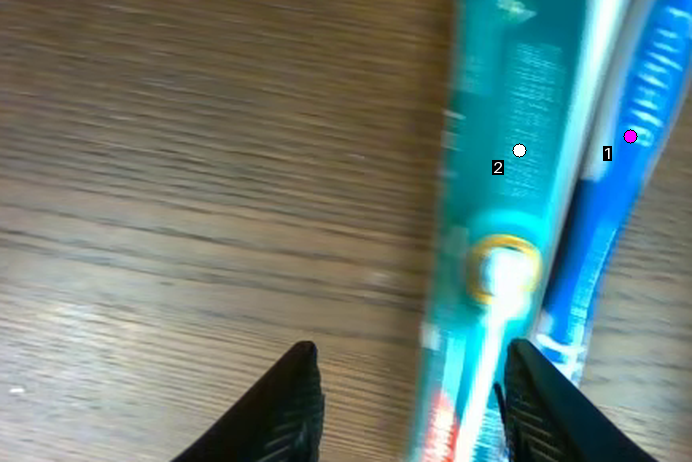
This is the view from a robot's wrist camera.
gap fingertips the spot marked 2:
5 cm
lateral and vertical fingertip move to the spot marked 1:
Right: 4 cm; up: 3 cm
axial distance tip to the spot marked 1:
3 cm
